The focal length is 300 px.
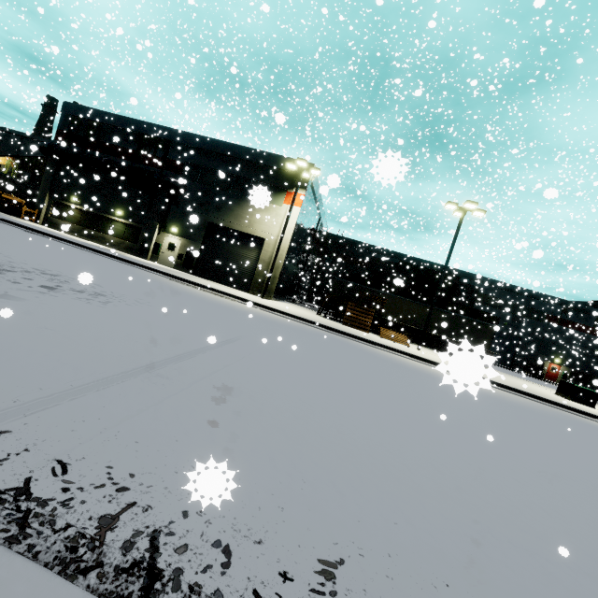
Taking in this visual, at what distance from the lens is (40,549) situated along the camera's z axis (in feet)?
4.69

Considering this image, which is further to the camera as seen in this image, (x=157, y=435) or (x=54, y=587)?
(x=157, y=435)

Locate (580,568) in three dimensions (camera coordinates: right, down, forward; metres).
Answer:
(2.58, 2.47, 2.74)

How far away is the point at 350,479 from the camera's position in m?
2.98

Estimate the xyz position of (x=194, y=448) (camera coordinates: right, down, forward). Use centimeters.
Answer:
(-94, 134, 270)

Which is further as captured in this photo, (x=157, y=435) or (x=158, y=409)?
(x=158, y=409)

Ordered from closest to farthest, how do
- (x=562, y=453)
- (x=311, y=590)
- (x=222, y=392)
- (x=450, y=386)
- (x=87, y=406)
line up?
(x=311, y=590) → (x=87, y=406) → (x=222, y=392) → (x=562, y=453) → (x=450, y=386)

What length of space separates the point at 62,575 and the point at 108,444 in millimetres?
1132

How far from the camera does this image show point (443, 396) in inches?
339

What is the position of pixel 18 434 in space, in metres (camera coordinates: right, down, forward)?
(-2.06, 1.00, 2.20)

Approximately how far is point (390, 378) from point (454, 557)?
21.3ft

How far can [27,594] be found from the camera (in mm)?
1074

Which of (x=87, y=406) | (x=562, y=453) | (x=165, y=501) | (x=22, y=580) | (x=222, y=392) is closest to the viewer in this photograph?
(x=22, y=580)

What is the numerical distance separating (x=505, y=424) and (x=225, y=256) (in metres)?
21.2

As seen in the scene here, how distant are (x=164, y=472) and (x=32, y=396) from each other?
149 centimetres

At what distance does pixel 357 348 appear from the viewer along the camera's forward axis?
42.3 feet

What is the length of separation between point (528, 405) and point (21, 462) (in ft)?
51.8

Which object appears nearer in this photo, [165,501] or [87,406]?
[165,501]

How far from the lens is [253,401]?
4094mm

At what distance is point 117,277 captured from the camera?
11.7 metres

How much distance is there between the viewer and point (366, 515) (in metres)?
2.54

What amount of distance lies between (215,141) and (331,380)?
23.9 meters

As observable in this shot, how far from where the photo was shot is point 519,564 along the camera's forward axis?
252cm
